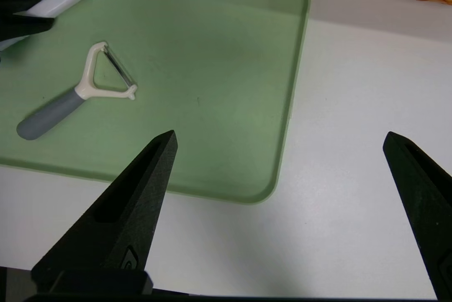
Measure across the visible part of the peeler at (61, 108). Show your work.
True size ≈ 13.7 cm
Edge pixels: (22, 137), (121, 66)
Size in pixels = √((121 - 22)² + (137 - 66)²) = 122 px
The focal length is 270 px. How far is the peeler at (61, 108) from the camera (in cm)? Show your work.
Depth = focal length × true size / size in pixels = 270 × 13.7 / 122 = 30.3 cm
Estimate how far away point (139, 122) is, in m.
0.325
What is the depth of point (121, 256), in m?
0.073
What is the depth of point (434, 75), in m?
0.323
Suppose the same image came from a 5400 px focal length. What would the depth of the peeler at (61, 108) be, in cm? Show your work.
Depth = focal length × true size / size in pixels = 5400 × 13.7 / 122 = 606.4 cm
